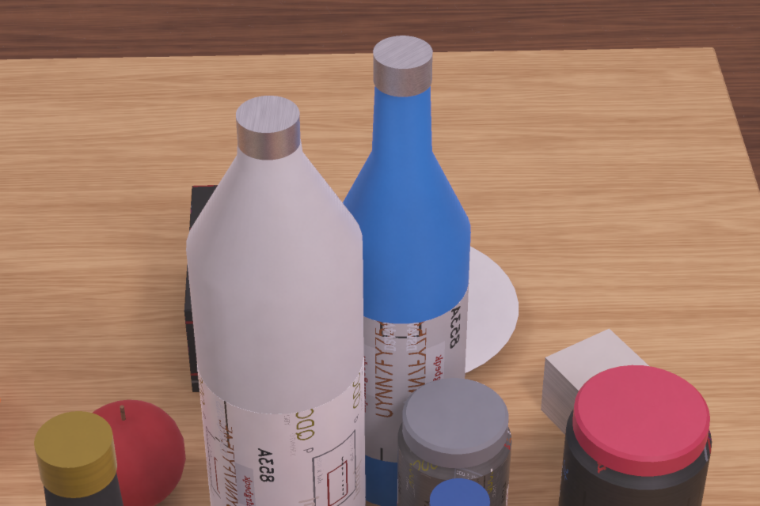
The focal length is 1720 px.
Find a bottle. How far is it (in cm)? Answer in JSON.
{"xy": [406, 257], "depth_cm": 90.8}
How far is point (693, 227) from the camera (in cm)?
123.3
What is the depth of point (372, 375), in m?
0.963
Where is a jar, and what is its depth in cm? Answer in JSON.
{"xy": [636, 441], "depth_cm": 89.7}
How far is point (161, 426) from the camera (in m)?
1.005
